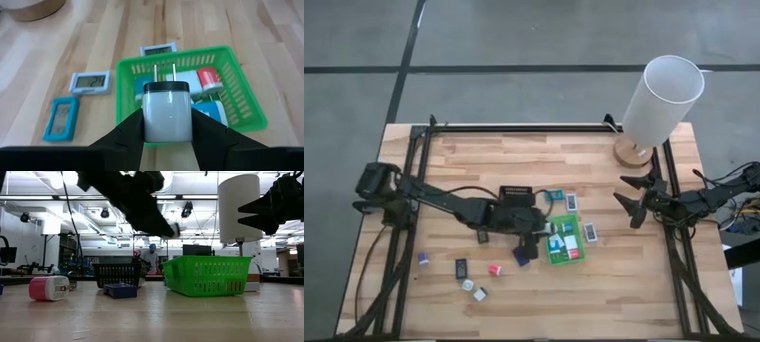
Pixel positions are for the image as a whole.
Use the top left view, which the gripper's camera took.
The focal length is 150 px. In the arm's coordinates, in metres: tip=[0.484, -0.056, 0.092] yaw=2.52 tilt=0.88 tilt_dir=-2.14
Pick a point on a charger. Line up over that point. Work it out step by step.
Charger: pixel (167, 112)
Spot straight below the gripper: (167, 114)
Gap right in the picture ≈ -0.001 m
Gap up in the picture ≈ -0.008 m
Picture right, in the arm's axes = (cos(yaw), sin(yaw)) = (cos(2.52), sin(2.52)) = (-0.813, 0.582)
Picture up, in the arm's axes = (-sin(yaw), cos(yaw)) = (-0.582, -0.813)
Move = gap right × picture right + gap up × picture up = -0.001 × (-0.813, 0.582) + (-0.008) × (-0.582, -0.813) = (0.005, 0.006) m
Goal = tip + move = (0.484, -0.056) + (0.005, 0.006) = (0.489, -0.050) m
Distance to move = √(0.005² + 0.006²) = 0.008 m
Already lined up (within 0.02 m)? 0.008 < 0.02, so yes
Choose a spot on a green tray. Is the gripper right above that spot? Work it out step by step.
Green tray: pixel (247, 110)
Spot straight below the gripper: (167, 114)
Gap right in the picture ≈ 0.089 m
Gap up in the picture ≈ 0.023 m
Picture right, in the arm's axes = (cos(yaw), sin(yaw)) = (cos(2.52), sin(2.52)) = (-0.813, 0.582)
Picture up, in the arm's axes = (-sin(yaw), cos(yaw)) = (-0.582, -0.813)
Move = gap right × picture right + gap up × picture up = 0.089 × (-0.813, 0.582) + 0.023 × (-0.582, -0.813) = (-0.086, 0.033) m
Goal = tip + move = (0.484, -0.056) + (-0.086, 0.033) = (0.398, -0.023) m
Distance to move = √((-0.086)² + 0.033²) = 0.092 m
Lined up (within 0.02 m)? 0.092 ≥ 0.02, so no
